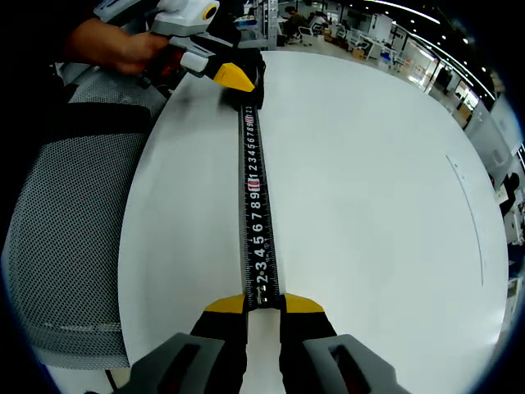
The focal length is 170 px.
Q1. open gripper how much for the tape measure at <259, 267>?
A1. 0.021 metres

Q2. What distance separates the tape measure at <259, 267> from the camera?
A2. 0.114 metres

